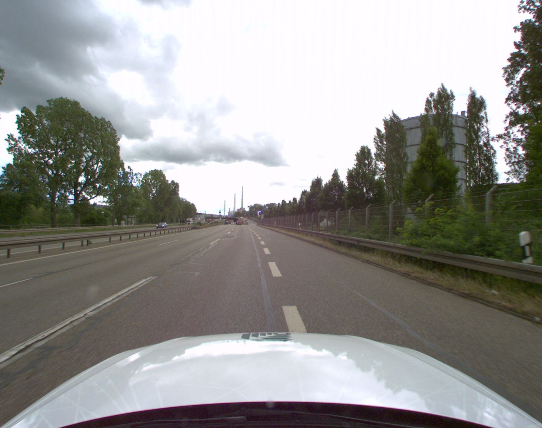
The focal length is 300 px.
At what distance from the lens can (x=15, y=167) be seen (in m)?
42.8

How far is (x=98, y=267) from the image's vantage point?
10.0 m

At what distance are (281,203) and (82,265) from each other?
6119 centimetres

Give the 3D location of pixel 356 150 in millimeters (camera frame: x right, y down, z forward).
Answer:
(6541, -4805, 23567)

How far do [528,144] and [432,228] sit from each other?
335 centimetres

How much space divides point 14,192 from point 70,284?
46820 millimetres

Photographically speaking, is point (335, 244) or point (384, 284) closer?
point (384, 284)

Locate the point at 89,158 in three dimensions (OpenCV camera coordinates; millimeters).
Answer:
(-33526, -10097, 55092)

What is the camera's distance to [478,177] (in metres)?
27.9

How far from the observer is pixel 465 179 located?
30.5 metres

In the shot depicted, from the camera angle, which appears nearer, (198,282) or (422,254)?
(198,282)

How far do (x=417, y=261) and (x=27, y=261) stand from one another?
14.9 m

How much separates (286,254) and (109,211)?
7674 centimetres

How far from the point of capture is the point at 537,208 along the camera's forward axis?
80.9ft

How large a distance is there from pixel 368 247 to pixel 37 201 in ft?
173

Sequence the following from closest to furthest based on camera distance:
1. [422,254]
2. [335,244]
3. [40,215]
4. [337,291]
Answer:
[337,291] < [422,254] < [335,244] < [40,215]

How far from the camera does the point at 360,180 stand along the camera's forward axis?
2199 centimetres

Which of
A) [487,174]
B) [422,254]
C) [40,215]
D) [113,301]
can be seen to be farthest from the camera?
[40,215]

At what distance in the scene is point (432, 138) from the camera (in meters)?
14.8

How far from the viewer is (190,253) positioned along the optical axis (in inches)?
569

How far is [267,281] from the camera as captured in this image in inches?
295

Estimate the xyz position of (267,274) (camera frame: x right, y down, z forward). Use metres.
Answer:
(-0.10, 1.68, 8.49)

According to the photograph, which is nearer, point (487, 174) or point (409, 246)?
point (409, 246)
